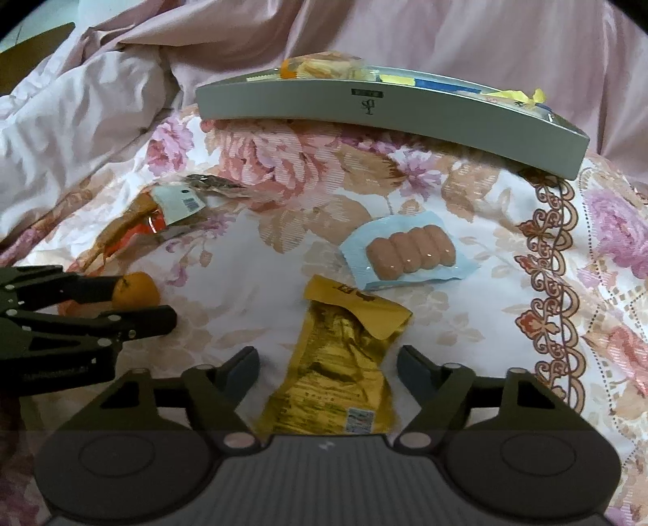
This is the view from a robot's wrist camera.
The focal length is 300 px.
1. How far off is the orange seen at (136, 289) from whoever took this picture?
7 in
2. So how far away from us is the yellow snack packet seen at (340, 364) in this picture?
6 in
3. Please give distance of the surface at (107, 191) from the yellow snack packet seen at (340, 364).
16 in
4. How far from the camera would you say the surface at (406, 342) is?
6 in
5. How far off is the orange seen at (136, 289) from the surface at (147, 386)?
5 in
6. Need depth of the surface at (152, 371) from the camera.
6 in
